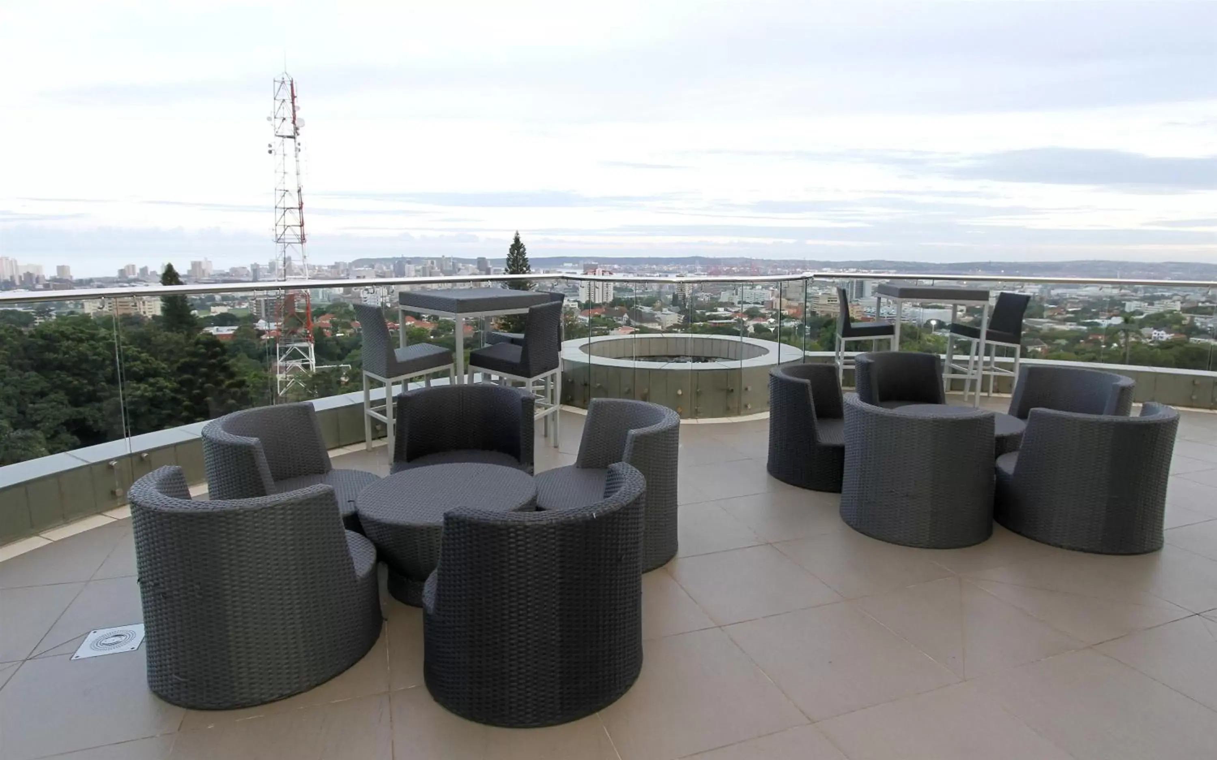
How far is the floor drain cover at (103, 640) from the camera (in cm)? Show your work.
Endpoints: (78, 648), (143, 637)
True size ≈ 25.9 cm
Apparent size = √((143 − 78)² + (648 − 637)²) = 66 px
Focal length ≈ 680 px
Distance = focal length × true size ÷ apparent size = 680 × 25.9 ÷ 66 = 266.8 cm
